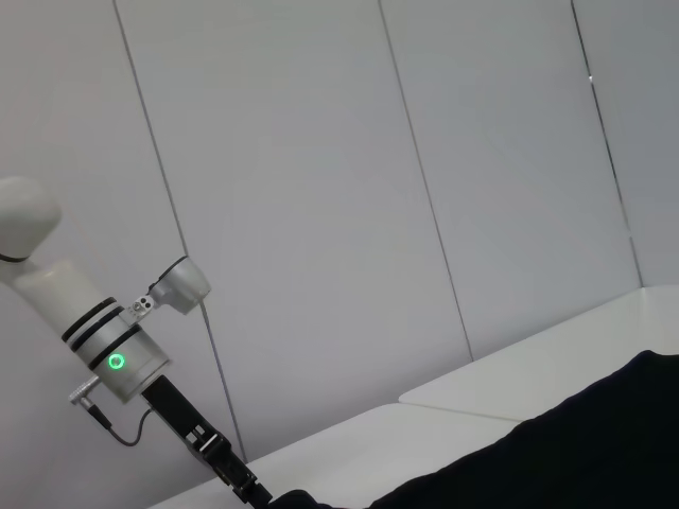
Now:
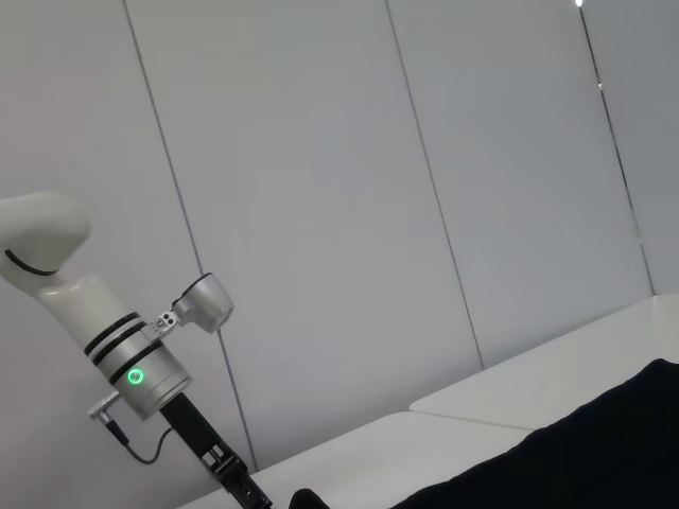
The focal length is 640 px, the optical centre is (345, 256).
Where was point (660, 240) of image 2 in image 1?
[649, 233]
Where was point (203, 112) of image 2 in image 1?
[192, 102]
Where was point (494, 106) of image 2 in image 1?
[485, 98]
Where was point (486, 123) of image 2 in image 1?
[477, 115]
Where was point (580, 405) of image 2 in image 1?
[568, 397]
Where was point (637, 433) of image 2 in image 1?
[624, 424]
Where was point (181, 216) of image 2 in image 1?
[170, 207]
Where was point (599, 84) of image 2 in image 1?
[590, 77]
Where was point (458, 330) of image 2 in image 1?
[448, 322]
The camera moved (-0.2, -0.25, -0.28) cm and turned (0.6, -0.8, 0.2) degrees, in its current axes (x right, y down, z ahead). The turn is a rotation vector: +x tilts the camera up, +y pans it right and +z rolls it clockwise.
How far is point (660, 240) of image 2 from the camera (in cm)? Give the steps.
In image 1: (649, 233)
Lens distortion: small
With the camera's turn undone = (649, 233) rotated by (-0.6, 0.8, -0.2) degrees = (660, 238)
Parallax in y = 238 - 240 = -2 px, too small to triangulate
Depth: about 113.9 cm
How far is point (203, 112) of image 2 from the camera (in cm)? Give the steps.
In image 1: (192, 102)
Lens distortion: small
With the camera's turn undone = (192, 102) rotated by (-0.6, 0.8, -0.2) degrees = (201, 110)
Parallax in x = 201 - 203 = -2 px, too small to triangulate
Depth: about 88.6 cm
